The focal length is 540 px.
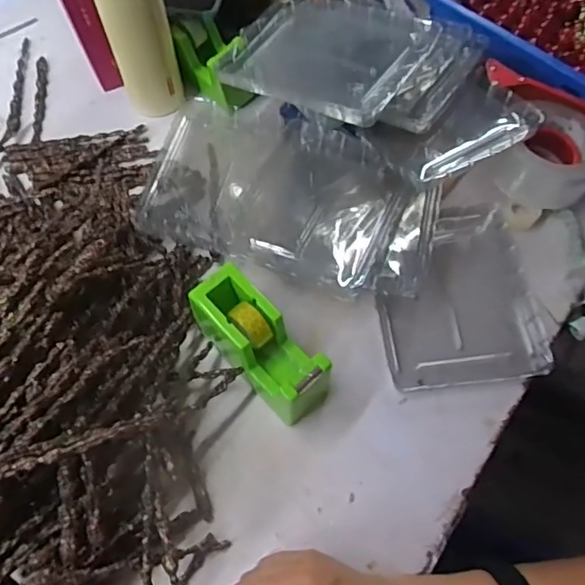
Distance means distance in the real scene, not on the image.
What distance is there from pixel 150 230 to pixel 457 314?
0.311 metres

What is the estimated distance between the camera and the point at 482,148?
534mm

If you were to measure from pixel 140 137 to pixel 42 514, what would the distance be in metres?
0.400

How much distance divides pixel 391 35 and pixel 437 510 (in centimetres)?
45.6

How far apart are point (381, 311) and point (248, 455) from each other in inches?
7.01

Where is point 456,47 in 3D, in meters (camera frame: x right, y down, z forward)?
(0.174, -0.261, 0.578)

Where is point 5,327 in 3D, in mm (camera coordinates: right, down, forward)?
(-201, 25, 380)

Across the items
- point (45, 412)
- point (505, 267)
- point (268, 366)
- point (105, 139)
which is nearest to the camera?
point (45, 412)

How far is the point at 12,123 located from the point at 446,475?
0.586 m

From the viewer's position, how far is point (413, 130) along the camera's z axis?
1.746 feet

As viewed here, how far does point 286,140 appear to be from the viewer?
59.9 cm

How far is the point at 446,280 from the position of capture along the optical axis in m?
0.536

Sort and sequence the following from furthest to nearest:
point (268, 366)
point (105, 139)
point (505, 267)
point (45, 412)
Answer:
point (105, 139)
point (505, 267)
point (268, 366)
point (45, 412)

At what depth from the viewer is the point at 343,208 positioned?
576mm

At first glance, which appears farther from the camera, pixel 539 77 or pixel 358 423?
pixel 539 77

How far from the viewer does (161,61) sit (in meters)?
0.563

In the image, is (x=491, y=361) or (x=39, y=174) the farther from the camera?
(x=39, y=174)

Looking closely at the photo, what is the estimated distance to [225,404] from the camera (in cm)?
48.9

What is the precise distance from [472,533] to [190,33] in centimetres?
85.3

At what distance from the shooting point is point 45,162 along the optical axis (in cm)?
59.1

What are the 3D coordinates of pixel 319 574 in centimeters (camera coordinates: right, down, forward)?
(1.9, 19.5, 37.4)

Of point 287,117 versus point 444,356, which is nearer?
point 444,356

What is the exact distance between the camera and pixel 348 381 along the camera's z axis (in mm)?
501
